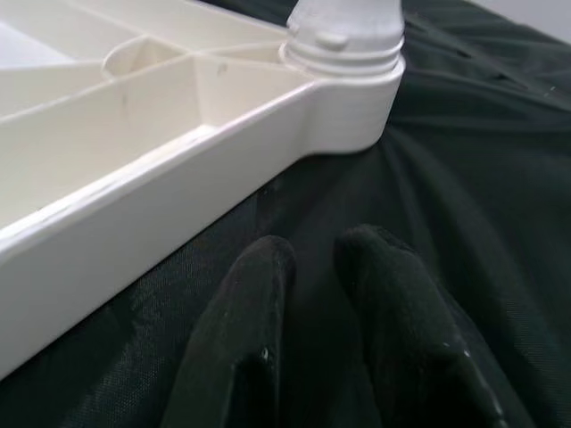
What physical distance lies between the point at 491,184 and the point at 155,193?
5.74 inches

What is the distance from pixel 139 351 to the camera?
10.0 cm

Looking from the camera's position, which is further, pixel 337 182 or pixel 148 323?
pixel 337 182

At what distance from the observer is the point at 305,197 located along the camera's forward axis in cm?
15.2

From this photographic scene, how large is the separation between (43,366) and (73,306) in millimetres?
17

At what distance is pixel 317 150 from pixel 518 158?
4.13 inches

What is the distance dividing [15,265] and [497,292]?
130 mm

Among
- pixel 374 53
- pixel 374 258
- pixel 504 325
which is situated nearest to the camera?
pixel 374 258

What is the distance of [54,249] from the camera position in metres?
0.082

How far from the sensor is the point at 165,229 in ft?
0.368

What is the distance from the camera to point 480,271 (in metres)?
0.120

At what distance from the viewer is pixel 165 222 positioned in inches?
4.33

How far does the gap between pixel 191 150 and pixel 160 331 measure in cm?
5.3

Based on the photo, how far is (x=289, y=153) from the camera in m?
0.155

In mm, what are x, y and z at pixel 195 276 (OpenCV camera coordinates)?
(-29, 22, 117)

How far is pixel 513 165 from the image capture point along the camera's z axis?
17.8cm

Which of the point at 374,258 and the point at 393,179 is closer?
the point at 374,258

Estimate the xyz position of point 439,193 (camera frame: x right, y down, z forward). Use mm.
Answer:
(66, -6, 153)

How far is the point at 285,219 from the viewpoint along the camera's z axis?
5.54 inches

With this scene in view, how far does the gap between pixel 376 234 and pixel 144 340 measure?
0.071m

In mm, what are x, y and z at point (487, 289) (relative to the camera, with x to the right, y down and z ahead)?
(65, 26, 115)

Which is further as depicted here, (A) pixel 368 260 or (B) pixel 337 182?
(B) pixel 337 182

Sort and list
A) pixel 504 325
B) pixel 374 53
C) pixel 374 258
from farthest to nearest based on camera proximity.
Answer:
pixel 374 53 → pixel 504 325 → pixel 374 258
